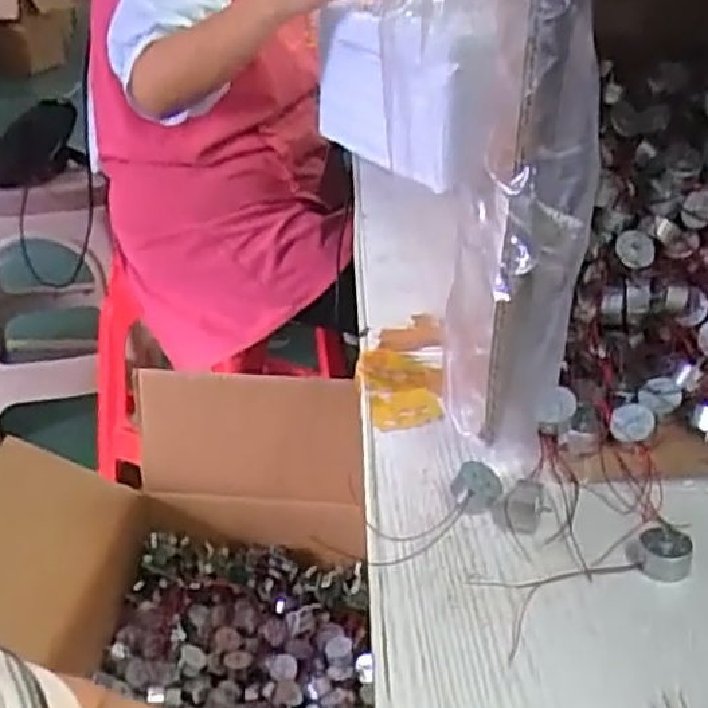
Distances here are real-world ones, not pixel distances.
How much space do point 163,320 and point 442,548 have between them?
1075mm

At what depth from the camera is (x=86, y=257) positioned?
1789mm

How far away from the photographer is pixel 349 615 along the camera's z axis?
836 millimetres

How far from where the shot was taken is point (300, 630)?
2.633 feet

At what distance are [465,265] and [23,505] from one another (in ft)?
1.91

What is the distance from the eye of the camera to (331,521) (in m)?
0.86

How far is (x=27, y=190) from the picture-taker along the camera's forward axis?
1.66 meters

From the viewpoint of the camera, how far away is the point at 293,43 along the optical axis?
131.1 cm

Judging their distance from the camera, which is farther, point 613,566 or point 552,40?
point 613,566

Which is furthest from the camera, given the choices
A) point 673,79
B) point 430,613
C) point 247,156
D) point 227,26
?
point 247,156

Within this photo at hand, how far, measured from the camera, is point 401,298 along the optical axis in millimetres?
701

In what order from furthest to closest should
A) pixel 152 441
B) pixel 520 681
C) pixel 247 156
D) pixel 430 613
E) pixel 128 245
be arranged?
1. pixel 128 245
2. pixel 247 156
3. pixel 152 441
4. pixel 430 613
5. pixel 520 681

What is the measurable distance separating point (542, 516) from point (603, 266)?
0.17 meters

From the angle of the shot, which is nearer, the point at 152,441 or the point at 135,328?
the point at 152,441

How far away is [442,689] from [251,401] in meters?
0.48

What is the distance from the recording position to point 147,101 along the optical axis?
1.16 metres

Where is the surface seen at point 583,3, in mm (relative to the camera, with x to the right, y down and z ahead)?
(93, -141, 360)

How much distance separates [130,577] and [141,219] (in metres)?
0.68

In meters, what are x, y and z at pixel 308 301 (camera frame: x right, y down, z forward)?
(-0.066, -0.076, 1.298)

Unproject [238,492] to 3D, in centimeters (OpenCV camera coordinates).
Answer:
(-11.1, 13.3, 85.9)

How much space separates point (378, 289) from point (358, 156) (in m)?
0.37

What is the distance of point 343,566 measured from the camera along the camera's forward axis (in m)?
0.86

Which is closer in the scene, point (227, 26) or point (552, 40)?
point (552, 40)
